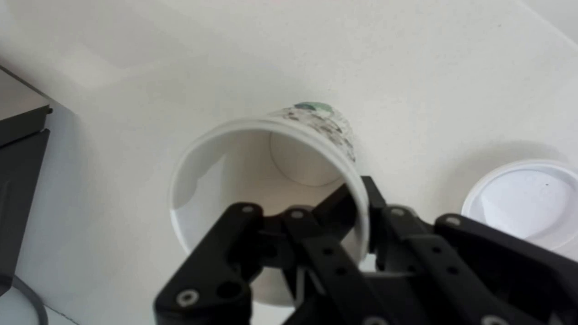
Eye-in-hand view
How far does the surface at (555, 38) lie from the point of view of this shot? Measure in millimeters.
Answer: 220
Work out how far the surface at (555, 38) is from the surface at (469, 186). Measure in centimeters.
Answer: 11.9
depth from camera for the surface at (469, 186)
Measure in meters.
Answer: 0.276
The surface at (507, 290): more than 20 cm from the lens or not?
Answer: No
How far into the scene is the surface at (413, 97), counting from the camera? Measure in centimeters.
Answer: 25.6
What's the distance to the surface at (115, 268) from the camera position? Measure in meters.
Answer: 0.437
